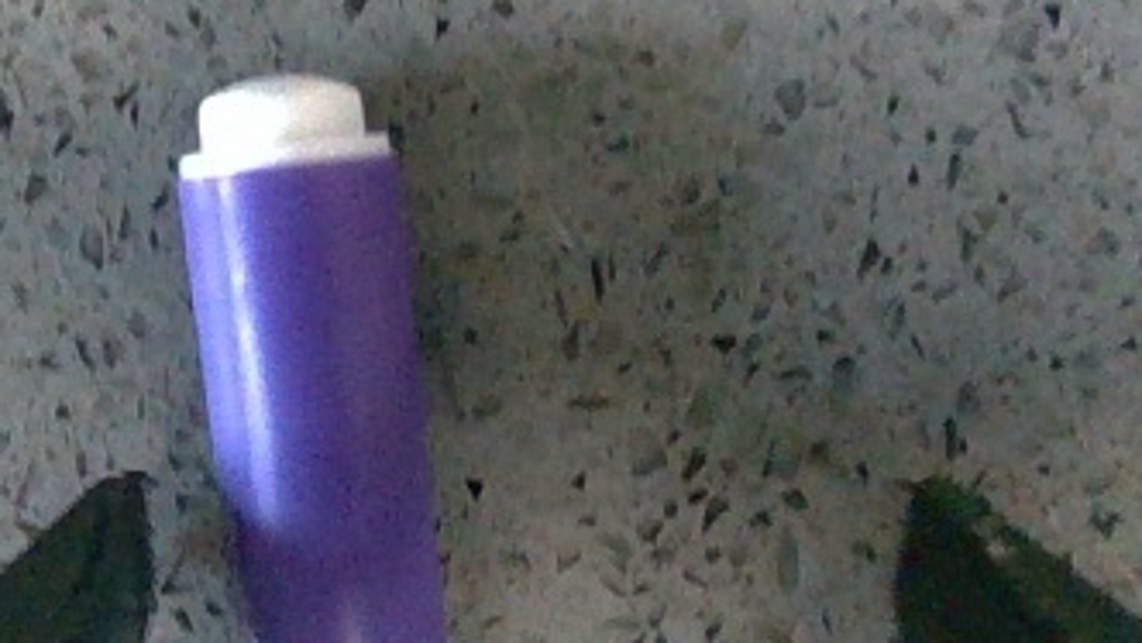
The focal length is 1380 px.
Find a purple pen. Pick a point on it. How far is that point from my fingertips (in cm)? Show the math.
Where the fingertips would meet: pixel (504, 531), depth ≈ 10.2 cm
Purple pen: pixel (290, 190), depth ≈ 9.1 cm
Ahead = object depth - fingertip depth = 9.1 - 10.2 = -1.1 cm
Right of the fingertips ≈ -1.5 cm
Down from the fingertips ≈ -2.5 cm
Distance = sqrt(ahead^2 + right^2 + down^2) = sqrt((-1.1)^2 + (-1.5)^2 + (-2.5)^2) = 3.1 cm
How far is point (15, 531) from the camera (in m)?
0.10
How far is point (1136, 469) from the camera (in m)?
0.10
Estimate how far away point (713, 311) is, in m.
0.10
